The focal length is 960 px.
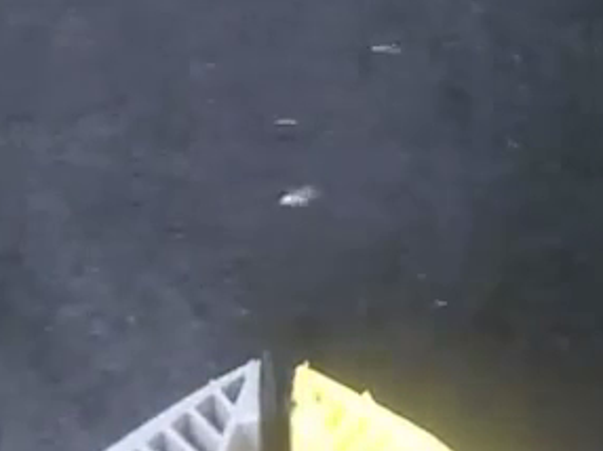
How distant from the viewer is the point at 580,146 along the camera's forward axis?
0.14 m

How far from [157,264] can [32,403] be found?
26mm

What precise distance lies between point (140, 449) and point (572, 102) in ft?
0.26

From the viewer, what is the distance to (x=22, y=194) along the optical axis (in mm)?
142

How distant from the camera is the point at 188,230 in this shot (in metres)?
0.14

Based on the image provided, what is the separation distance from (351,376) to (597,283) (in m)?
0.04

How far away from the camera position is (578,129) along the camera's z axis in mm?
141

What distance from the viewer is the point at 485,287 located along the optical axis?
139 millimetres

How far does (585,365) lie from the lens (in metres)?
0.14

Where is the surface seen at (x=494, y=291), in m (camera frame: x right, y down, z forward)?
(0.028, 0.010, 0.139)

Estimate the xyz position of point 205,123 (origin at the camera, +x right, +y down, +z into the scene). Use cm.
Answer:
(-1.4, -1.5, 14.2)

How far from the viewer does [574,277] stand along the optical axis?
13.9 centimetres

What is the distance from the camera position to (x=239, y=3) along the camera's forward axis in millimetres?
143

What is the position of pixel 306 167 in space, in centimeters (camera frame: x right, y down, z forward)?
(0.1, -0.9, 14.2)

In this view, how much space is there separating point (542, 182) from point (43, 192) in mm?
73

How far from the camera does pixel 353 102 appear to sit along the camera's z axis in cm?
14.2

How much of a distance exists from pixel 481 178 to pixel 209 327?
46 mm
